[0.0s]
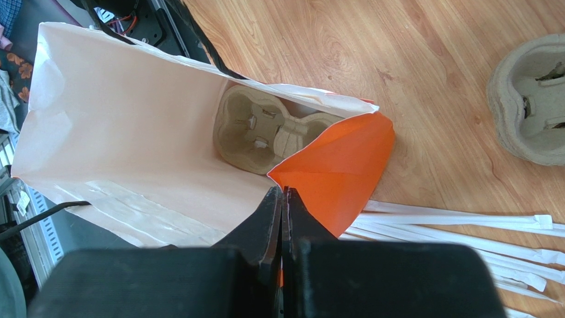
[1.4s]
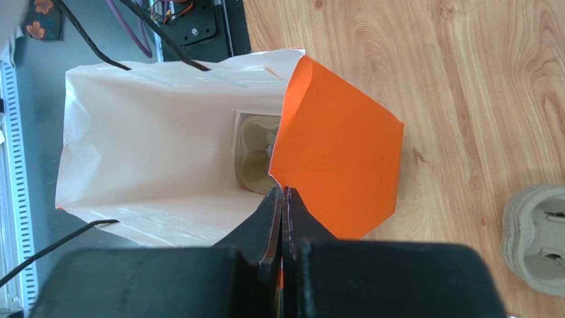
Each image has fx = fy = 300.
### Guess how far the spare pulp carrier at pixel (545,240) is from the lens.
about 32.6 cm

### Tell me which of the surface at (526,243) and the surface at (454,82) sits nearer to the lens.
the surface at (526,243)

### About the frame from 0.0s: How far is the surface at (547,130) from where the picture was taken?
about 27.2 cm

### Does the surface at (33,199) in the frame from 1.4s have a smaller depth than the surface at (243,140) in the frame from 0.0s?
no

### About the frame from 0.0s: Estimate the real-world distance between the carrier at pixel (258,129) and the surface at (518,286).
about 34.4 cm

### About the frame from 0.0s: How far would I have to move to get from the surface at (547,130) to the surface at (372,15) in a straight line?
about 22.1 cm

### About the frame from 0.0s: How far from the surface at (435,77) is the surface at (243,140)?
about 25.1 cm

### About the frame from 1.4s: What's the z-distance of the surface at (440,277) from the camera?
about 3.2 cm

